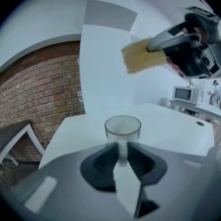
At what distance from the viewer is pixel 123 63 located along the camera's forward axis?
1.410ft

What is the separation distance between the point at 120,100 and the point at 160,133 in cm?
38.0

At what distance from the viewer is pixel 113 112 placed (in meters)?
0.446

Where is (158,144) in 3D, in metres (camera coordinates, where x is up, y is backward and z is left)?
(-0.111, -0.161, -0.150)

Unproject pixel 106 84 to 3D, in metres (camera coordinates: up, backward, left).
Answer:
(0.190, -0.450, 0.030)

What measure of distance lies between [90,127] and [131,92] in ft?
1.391

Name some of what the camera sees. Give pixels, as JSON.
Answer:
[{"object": "microwave", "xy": [185, 94]}, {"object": "red brick wall", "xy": [35, 87]}]

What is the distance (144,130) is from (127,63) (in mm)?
245

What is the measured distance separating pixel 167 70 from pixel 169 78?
172mm

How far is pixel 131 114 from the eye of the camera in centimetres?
38.8

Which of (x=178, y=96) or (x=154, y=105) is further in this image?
(x=178, y=96)

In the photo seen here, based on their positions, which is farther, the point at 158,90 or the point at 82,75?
the point at 158,90

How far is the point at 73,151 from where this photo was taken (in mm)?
172

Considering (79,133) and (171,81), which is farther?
(171,81)

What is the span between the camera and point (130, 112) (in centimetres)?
42.2

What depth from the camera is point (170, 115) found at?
1.037ft

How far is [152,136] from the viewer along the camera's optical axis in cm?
19.5

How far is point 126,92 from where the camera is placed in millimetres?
510
